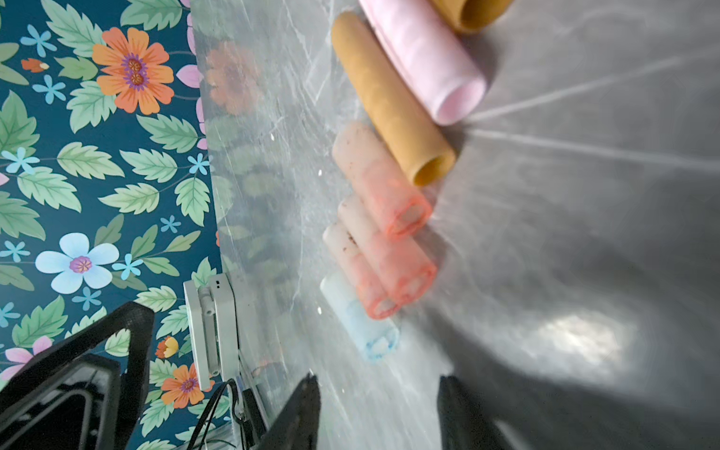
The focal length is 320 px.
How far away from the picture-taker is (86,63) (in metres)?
0.435

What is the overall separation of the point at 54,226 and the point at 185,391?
0.360 meters

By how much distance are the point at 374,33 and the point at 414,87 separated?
0.102ft

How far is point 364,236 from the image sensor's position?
0.327 feet

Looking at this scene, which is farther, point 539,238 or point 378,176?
point 378,176

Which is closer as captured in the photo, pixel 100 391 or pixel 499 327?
pixel 499 327

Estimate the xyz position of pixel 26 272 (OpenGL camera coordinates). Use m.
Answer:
(-0.464, -0.060, -0.474)

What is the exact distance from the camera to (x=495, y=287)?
7.7cm

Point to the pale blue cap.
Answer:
(359,320)

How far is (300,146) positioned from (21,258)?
534 millimetres

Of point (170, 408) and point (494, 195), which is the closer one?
point (494, 195)

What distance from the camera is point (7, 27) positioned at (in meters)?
0.392

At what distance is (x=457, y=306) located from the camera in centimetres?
8.9

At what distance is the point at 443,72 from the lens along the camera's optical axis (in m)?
0.065

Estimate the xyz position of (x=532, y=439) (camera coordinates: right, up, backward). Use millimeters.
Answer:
(41, -48, -75)

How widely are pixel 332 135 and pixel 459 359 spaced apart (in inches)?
3.69

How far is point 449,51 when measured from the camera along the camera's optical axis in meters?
0.065

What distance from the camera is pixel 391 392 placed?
128 millimetres
